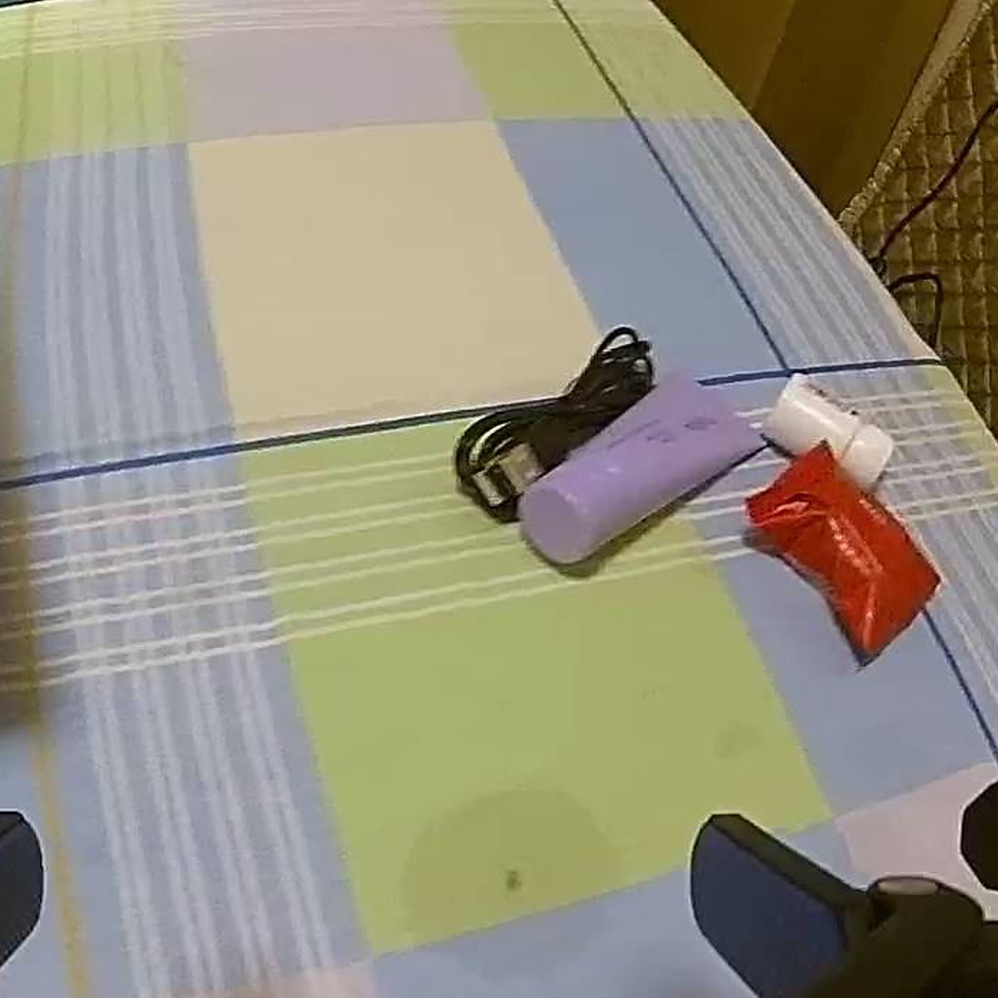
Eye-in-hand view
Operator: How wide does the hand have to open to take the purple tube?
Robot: Approx. 1.3 inches.
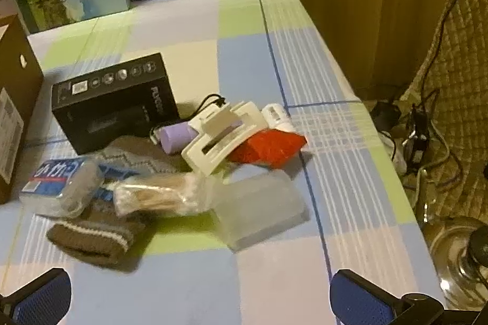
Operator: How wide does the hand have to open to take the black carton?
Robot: Approx. 3.0 inches.
